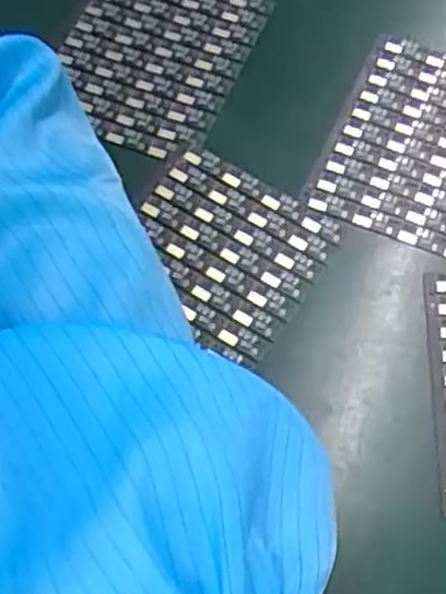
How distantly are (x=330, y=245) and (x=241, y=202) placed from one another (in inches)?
1.69

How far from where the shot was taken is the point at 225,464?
19.8cm

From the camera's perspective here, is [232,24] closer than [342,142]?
No

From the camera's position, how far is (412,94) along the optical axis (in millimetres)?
349

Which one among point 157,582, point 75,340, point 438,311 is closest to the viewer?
point 157,582

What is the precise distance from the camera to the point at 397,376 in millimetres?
285

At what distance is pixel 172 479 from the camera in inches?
7.27

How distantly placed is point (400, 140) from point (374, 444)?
0.140m

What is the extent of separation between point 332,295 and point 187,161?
90 mm

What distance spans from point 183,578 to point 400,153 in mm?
223

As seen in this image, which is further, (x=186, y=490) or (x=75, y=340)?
(x=75, y=340)

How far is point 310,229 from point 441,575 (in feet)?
0.490

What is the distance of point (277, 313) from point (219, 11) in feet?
0.539

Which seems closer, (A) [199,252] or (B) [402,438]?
(B) [402,438]

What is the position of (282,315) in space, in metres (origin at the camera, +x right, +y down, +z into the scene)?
(0.024, 0.008, 0.300)

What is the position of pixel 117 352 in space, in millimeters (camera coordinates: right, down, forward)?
(-29, 16, 207)

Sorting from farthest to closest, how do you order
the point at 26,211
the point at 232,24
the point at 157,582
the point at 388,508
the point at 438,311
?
the point at 232,24 > the point at 438,311 > the point at 388,508 > the point at 26,211 > the point at 157,582

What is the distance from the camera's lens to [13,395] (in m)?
0.206

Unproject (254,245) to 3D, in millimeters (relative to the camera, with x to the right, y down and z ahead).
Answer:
(13, -21, 315)

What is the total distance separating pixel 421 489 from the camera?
0.865 feet

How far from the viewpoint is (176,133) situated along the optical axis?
34.6cm

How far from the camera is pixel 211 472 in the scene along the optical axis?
0.193 m

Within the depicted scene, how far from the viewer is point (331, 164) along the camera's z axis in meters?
0.330
